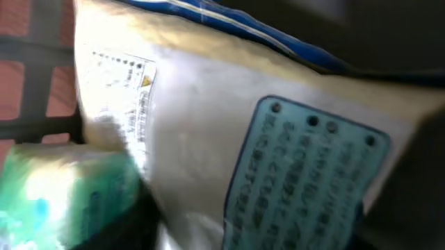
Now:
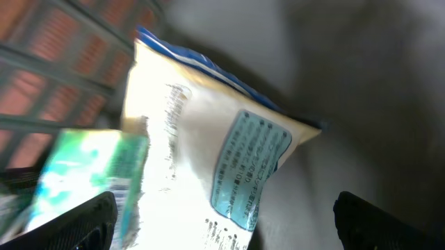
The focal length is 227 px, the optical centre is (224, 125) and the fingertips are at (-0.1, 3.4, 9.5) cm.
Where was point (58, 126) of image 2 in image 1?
[18, 125]
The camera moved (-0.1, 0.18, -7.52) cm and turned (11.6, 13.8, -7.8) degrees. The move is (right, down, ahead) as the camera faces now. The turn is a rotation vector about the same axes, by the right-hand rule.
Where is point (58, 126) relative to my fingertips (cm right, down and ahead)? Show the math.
Match in image 1: (18, 125)
Lens distortion: small
Without the rotation = (18, 125) rotated by (-11.6, -13.8, 7.8) degrees = (-116, 137)
Disparity in x = -116 - 58 = -174 px
Pixels from centre = -116 - 224 = -340 px
Depth = (focal length * move right - pixels from centre * move ahead) / disparity = (227 * (-0.1) - (-340) * (-7.52)) / (-174) = (-22.7 - 2556.8) / (-174) = -2579.5 / (-174) = 14.8 cm
Right of the camera: about -11.0 cm
Down from the camera: about 0.1 cm
From the fingertips = (right, down, depth) - fingertips = (-11.0, 0.1, 14.8) - (-0.1, 3.4, 9.5) = (-10.9, -3.3, 5.3) cm
Would closing now pinch that exact spot? no
